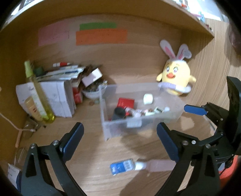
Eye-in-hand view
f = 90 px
How far from pixel (x=198, y=85) is the table at (x=93, y=150)? Round it. Tell me briefly.
Answer: Around 0.51 m, point to point.
Report the depth value at the table at (x=93, y=150). Round it. Tell me briefly.
Answer: Its depth is about 0.20 m.
depth of pixel (x=198, y=85)
Round it. Tell me briefly.
Answer: It's 0.33 m away.
Pixel (x=61, y=102) or pixel (x=180, y=52), farther from camera? Tell me briefly.
Answer: It's pixel (x=180, y=52).
What is the distance between the camera and pixel (x=115, y=96)? Round it. Tell me briefly.
Answer: Maybe 0.35 m.
